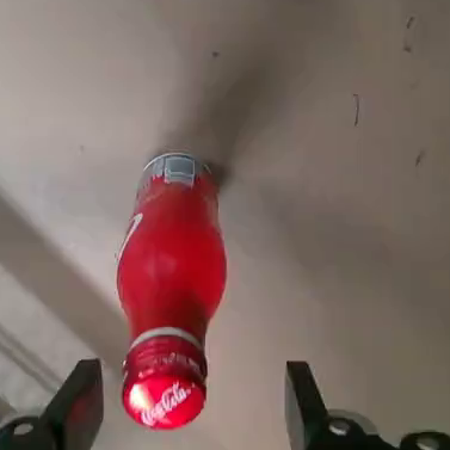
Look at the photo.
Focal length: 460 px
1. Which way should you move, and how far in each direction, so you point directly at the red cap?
Shift it 1.0 cm left and 0.4 cm down.
